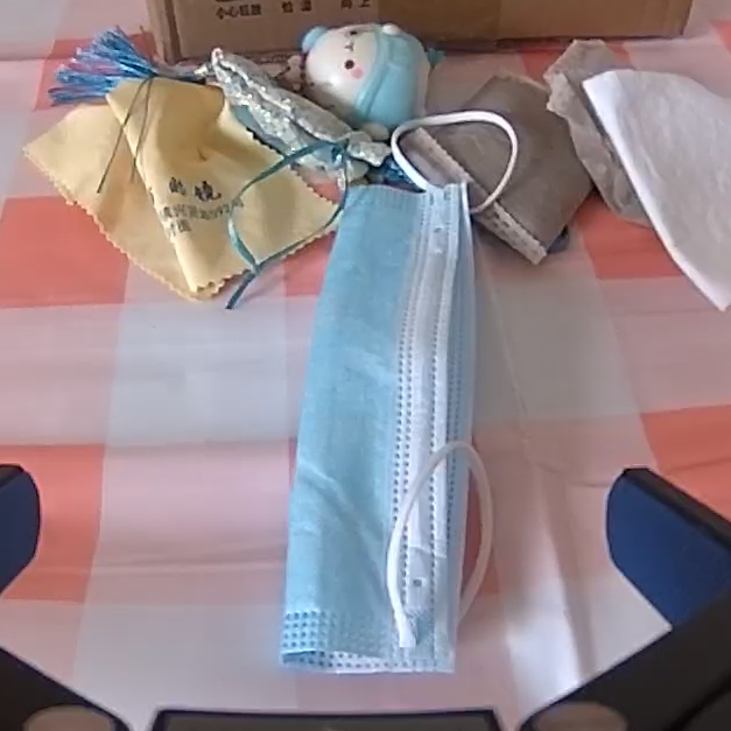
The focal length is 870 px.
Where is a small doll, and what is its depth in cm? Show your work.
Position in the image: (372, 67)
Edges: (302, 79), (428, 79)
Apparent size = 428 - 302 = 126 px
Real size: about 4.8 cm
Distance = focal length * real size / apparent size = 870 * 4.8 / 126 = 33.1 cm
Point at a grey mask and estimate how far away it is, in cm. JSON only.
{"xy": [545, 157], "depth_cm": 31.8}
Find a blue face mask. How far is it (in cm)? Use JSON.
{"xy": [391, 416], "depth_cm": 23.4}
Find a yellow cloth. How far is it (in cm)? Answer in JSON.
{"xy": [171, 184], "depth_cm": 30.7}
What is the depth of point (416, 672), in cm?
20.7
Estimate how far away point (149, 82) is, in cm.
33.0
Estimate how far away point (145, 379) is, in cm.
27.5
